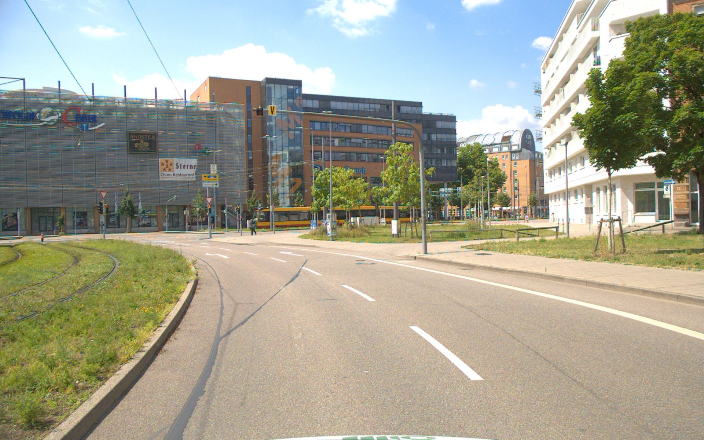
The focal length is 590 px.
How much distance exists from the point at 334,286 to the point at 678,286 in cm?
745

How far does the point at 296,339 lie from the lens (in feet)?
26.0

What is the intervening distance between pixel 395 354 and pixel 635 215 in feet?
144

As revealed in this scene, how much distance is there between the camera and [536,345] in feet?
23.9

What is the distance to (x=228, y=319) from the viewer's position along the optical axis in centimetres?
965

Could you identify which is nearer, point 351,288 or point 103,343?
point 103,343

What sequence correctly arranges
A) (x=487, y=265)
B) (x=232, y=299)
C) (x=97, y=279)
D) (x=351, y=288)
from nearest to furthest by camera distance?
(x=232, y=299) → (x=351, y=288) → (x=97, y=279) → (x=487, y=265)

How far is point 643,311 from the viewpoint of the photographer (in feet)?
31.7

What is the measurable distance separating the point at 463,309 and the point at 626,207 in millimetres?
40204

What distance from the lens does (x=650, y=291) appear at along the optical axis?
11598 mm

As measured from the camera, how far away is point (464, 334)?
8.05 metres

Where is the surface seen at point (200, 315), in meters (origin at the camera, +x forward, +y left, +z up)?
(10.02, 2.66, -1.61)

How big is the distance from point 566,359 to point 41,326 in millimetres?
6917

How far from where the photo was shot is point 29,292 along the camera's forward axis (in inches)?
563

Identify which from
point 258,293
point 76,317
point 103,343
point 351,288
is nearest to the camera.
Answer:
point 103,343

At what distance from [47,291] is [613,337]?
12.0 metres

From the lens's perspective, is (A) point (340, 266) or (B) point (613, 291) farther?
(A) point (340, 266)

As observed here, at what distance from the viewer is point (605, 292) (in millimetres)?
12357

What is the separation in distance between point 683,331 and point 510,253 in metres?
14.9

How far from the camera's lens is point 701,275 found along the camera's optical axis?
1285 centimetres

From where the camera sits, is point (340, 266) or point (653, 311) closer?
point (653, 311)

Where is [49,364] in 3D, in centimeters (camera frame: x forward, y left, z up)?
(589, 307, -141)

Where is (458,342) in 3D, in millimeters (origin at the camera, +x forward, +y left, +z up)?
(7556, -1285, -1533)
